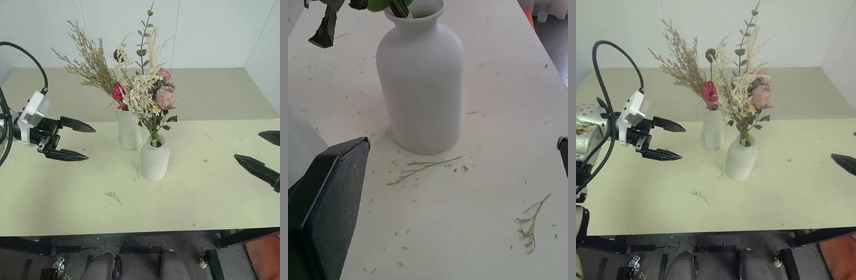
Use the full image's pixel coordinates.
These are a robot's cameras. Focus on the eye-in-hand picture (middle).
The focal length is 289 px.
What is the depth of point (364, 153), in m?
0.101
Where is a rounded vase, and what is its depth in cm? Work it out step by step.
Pixel: (420, 81)
Endpoints: (378, 73), (462, 73)
Size in the image = 462 - 378 = 84 px
True size ≈ 7.2 cm
Depth = focal length · true size / size in the image = 289 · 7.2 / 84 = 24.8 cm
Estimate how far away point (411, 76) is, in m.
0.226
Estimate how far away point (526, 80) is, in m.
0.367
